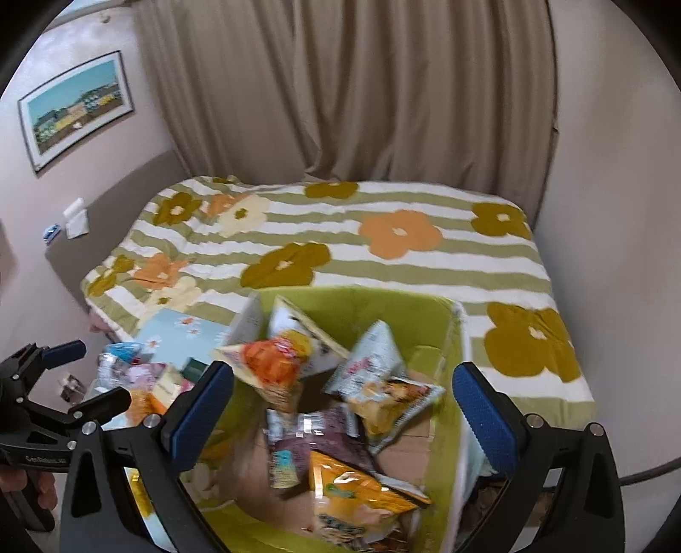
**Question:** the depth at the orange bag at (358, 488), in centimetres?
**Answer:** Approximately 18.4 centimetres.

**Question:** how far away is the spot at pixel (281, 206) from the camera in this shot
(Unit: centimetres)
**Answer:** Its depth is about 111.3 centimetres.

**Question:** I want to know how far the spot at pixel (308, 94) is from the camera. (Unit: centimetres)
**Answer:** Approximately 90.2 centimetres.

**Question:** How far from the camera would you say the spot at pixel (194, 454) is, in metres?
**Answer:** It's 0.068 metres away.

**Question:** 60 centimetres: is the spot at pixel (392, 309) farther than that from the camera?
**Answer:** Nope

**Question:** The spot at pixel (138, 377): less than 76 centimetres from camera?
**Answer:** Yep

